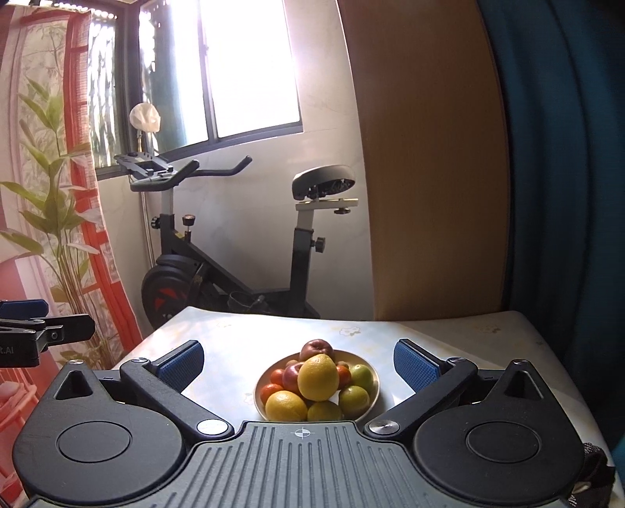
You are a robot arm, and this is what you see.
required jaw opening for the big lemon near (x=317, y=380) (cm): 5.5
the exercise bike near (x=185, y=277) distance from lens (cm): 113.8
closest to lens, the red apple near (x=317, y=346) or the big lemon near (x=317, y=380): big lemon
